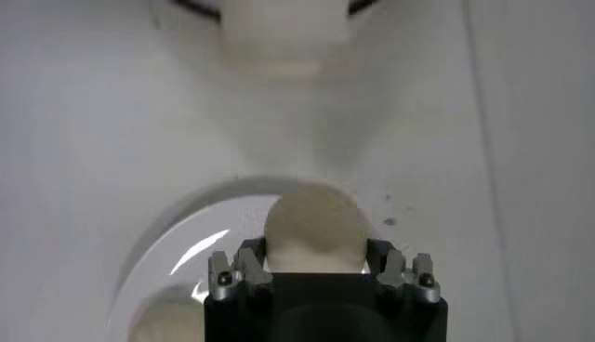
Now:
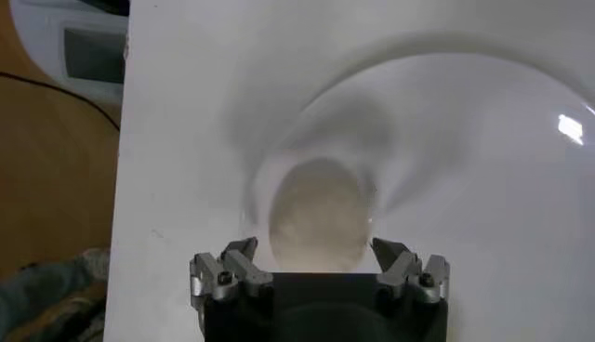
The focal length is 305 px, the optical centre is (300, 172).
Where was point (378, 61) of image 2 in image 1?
[197, 204]
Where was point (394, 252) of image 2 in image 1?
on the gripper
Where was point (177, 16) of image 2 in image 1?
[34, 200]
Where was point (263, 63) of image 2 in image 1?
[111, 222]
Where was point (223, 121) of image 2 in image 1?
[83, 272]
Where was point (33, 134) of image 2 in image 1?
out of view
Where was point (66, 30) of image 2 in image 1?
out of view
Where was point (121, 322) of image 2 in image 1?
out of view
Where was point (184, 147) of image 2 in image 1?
[49, 302]
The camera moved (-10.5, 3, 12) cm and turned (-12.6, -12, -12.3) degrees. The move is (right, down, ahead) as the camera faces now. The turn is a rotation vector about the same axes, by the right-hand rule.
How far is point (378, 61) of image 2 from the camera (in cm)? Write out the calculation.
In image 1: (197, 204)
Lens distortion: small
With the camera's turn undone = (197, 204) rotated by (12.6, 12, 12.3) degrees = (266, 122)
Shift in x = 266 - 378 = -112 px
Pixels from centre = 266 - 300 = -34 px
Depth = (focal length * move right - pixels from centre * move ahead) / shift = (305 * (-10.5) - (-34) * 12) / (-112) = (-3202.5 - (-408)) / (-112) = -2794.5 / (-112) = 25.0 cm
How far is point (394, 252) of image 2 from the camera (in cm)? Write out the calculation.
In image 1: it moves with the camera, so can't triangulate
Estimated depth ~ 19.7 cm
